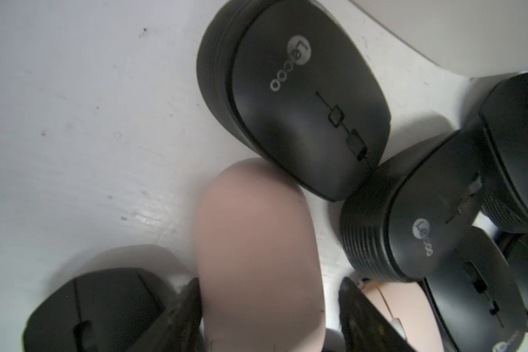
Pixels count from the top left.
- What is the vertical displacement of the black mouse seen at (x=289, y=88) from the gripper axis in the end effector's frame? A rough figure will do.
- Up 81 mm
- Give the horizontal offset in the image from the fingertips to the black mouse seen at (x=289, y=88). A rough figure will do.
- Right 7 mm
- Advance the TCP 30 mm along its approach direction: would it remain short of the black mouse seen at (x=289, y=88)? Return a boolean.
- False
